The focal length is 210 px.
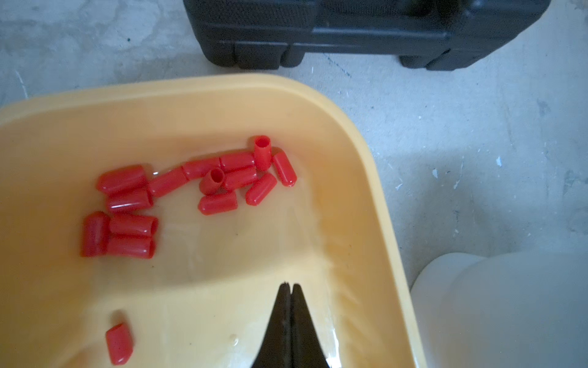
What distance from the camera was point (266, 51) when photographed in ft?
0.43

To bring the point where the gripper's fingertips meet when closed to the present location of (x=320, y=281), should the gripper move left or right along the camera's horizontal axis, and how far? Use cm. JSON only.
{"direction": "right", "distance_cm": 1.9}

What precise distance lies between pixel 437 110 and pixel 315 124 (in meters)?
0.15

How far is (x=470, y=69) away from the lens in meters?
0.20

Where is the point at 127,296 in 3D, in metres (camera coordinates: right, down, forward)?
(-0.097, 0.063, 0.120)

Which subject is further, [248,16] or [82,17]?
[82,17]

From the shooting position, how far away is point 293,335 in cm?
6.6

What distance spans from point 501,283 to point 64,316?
222 millimetres

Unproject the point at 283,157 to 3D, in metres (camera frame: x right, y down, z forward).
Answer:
(-0.006, -0.015, 0.138)

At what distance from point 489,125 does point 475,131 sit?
18mm

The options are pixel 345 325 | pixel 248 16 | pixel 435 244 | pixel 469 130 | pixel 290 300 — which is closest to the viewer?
pixel 290 300

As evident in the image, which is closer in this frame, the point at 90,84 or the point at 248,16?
the point at 248,16

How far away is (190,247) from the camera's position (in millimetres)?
130

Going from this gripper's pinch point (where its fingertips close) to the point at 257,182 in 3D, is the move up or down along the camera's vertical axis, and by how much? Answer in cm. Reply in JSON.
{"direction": "up", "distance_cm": 4.9}

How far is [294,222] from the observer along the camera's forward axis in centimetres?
14.3

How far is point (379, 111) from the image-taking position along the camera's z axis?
0.17 m

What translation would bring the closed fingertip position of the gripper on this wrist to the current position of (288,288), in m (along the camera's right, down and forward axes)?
(-0.002, -0.006, -0.005)

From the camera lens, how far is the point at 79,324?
10.8 centimetres

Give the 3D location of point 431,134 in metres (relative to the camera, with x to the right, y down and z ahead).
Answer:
(0.123, -0.038, 0.180)

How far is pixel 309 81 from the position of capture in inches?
6.48

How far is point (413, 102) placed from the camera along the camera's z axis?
181 millimetres

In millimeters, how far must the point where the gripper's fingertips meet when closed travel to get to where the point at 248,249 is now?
51

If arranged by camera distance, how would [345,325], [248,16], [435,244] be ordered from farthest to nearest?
1. [435,244]
2. [345,325]
3. [248,16]

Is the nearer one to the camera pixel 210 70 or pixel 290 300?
pixel 290 300

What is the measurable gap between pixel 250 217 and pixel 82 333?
10.2cm

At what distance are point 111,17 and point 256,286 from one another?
7.84 inches

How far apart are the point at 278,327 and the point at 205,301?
0.08 metres
